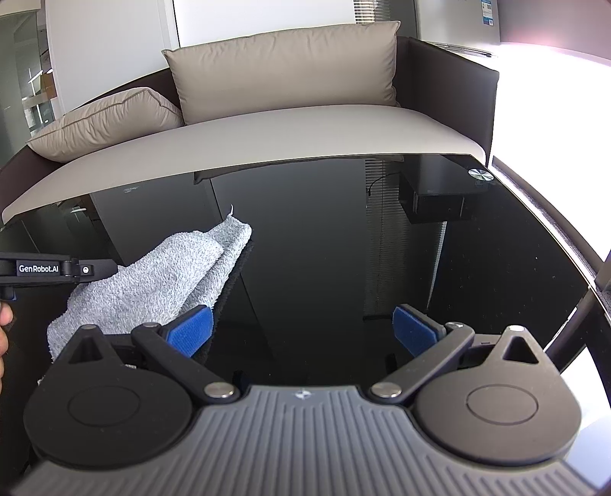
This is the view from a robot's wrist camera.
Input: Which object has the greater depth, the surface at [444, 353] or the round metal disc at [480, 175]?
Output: the round metal disc at [480, 175]
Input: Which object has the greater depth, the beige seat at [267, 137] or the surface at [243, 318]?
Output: the beige seat at [267, 137]
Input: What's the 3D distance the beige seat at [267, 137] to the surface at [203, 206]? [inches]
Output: 16 inches
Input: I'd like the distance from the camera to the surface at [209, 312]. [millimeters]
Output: 126 millimeters
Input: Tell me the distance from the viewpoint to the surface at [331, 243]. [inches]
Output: 10 inches
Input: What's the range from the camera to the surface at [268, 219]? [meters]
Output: 0.30 meters
